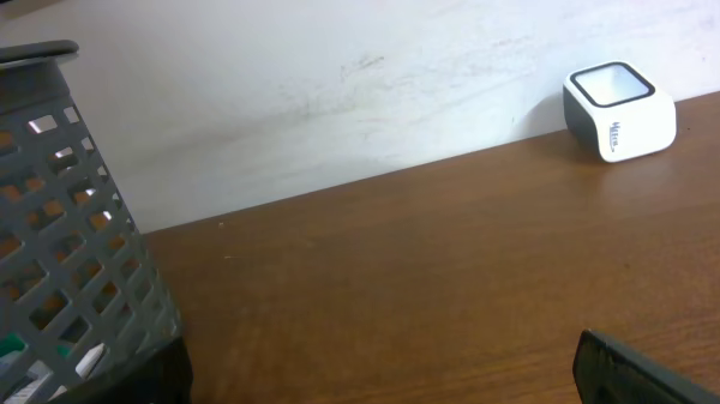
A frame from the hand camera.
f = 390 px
Question: Tell me how much farther the gripper must advance to line up with the grey basket at x=111, y=306. Measure in cm. Answer in JSON.
Answer: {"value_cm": 14.3}

Question: Determine the left-right offset of the grey basket at x=111, y=306 from the fingertips. Measure in cm. Answer in JSON. Use signs: + is right.
Answer: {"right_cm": -19.1}

